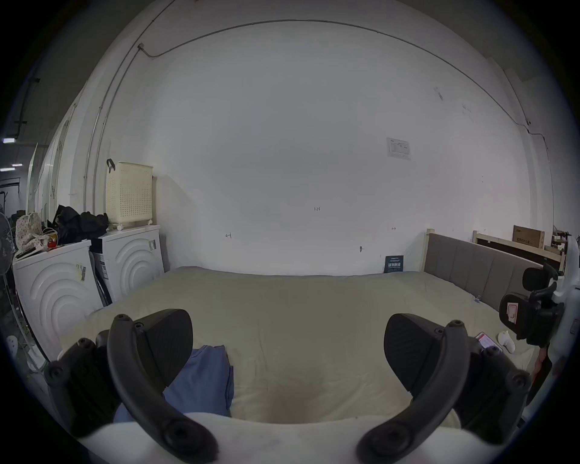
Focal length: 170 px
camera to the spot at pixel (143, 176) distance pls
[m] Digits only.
0.999

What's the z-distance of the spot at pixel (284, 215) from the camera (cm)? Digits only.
117.6

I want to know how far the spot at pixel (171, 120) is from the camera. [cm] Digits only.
107.5

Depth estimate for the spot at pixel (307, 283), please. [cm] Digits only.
103.4

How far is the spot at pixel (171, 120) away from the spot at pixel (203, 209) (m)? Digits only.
0.932

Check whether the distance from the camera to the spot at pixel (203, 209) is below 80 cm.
No.

